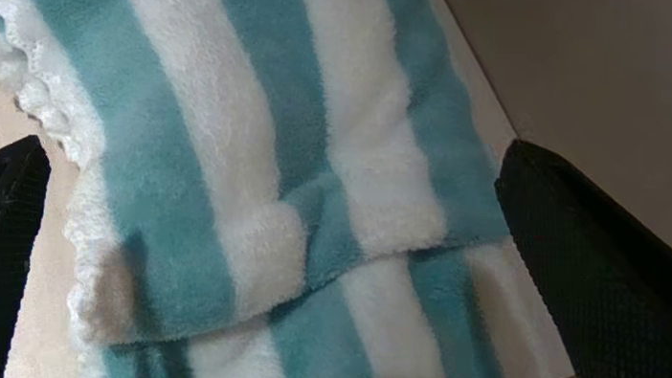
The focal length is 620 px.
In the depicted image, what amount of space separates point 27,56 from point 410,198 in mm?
147

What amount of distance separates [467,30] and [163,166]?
7.16 inches

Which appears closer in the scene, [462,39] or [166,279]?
[166,279]

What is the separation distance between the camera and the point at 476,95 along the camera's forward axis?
302 mm

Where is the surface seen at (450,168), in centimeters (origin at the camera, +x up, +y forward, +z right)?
(0.7, 22.5, 3.8)

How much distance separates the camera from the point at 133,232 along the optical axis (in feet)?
0.558

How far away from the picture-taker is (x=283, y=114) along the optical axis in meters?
0.208

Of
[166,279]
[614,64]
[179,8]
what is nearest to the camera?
[166,279]

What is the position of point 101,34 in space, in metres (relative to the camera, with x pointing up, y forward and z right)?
(0.054, 0.207, -0.082)

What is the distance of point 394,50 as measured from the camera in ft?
0.741

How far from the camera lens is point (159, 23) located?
0.668 feet

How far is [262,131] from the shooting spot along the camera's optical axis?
201 mm

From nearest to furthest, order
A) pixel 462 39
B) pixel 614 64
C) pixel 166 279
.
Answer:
pixel 166 279 → pixel 614 64 → pixel 462 39

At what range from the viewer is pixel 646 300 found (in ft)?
0.288

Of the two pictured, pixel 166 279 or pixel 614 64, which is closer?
pixel 166 279

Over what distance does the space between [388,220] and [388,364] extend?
4.6cm

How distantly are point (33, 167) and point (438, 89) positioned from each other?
16.4cm

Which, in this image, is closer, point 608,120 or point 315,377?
point 315,377

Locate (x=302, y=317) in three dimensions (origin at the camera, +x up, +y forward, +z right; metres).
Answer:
(-0.043, 0.207, -0.012)

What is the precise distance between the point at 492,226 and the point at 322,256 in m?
0.065

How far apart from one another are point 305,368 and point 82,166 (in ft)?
0.337

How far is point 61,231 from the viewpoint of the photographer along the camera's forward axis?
22.1cm

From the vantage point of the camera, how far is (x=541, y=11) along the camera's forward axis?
0.263 meters
